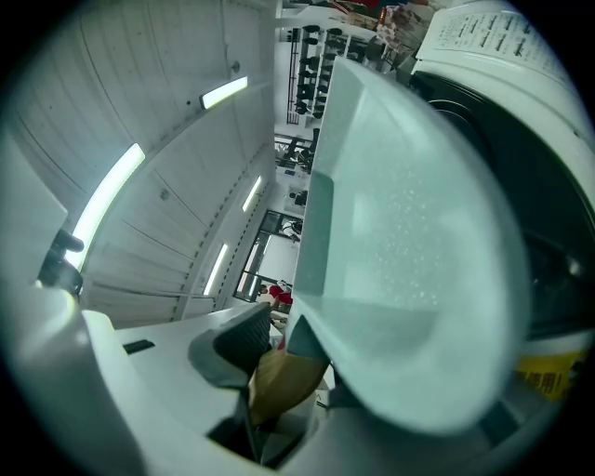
> Is the separation between point (301, 119) and the camera under 500 centimetres?
no
> Please tell me the depth of point (257, 153) as seen from the camera. (in centimetres) Roughly is fine. Don't use digits.
three hundred sixty-three centimetres
> For this image, determine the depth of point (229, 152). (in centimetres) Roughly is fine. Don't use digits.
two hundred forty-eight centimetres
> Say how far point (208, 157) is from point (270, 220). (in centimetres) Roughly is fine. Don't use digits.
two hundred ninety-two centimetres
> what is distance of point (270, 220) to the camera
(in centimetres) Roughly is fine. Don't use digits.
four hundred seventy-four centimetres
